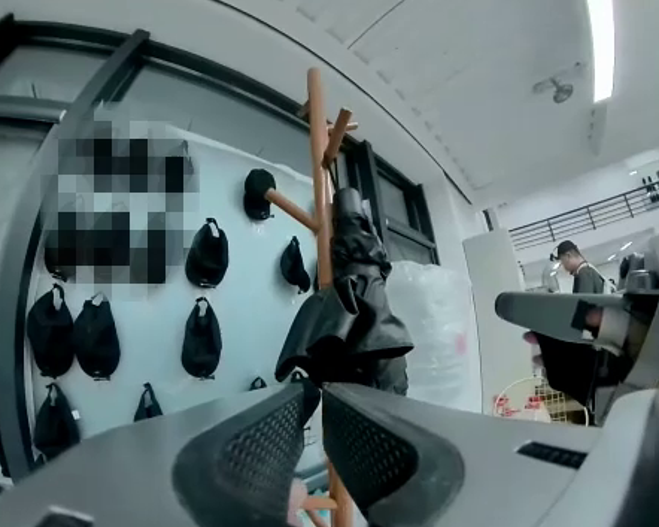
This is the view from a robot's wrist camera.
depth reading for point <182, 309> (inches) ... 26.8
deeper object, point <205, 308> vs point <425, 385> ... point <205, 308>
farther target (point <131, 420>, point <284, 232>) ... point <284, 232>
